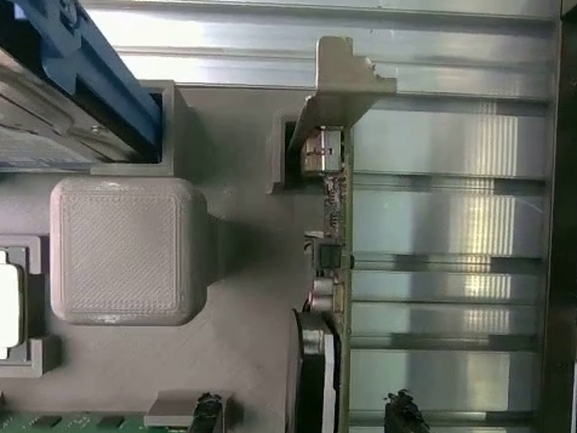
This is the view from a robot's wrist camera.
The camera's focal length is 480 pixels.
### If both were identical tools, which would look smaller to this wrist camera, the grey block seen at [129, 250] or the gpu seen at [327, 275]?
the gpu

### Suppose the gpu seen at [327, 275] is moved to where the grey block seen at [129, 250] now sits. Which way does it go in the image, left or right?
left

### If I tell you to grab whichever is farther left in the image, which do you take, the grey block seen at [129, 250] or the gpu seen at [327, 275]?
the grey block

